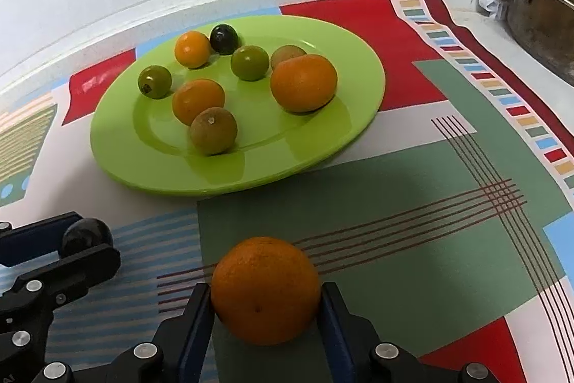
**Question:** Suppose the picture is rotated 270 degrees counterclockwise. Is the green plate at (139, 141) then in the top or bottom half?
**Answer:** top

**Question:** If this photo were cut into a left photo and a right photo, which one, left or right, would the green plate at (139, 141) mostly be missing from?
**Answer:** right

